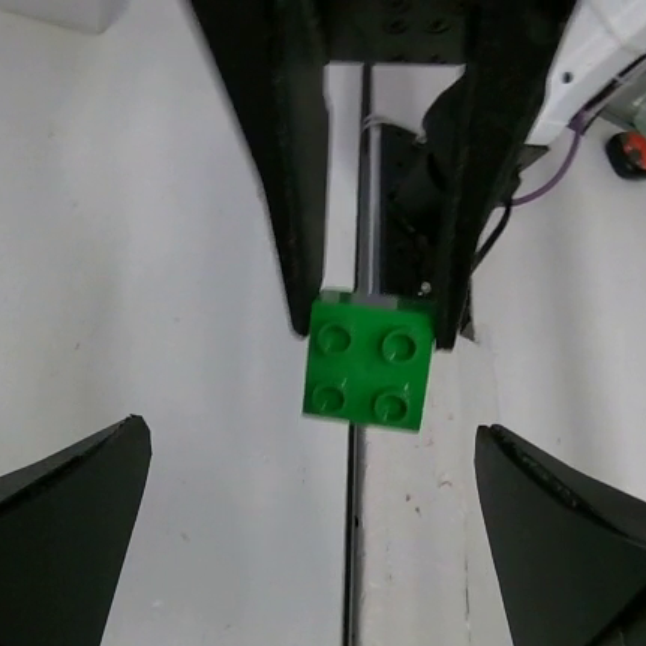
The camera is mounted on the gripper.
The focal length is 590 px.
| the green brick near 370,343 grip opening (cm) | 3 |
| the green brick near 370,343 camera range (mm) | 143 |
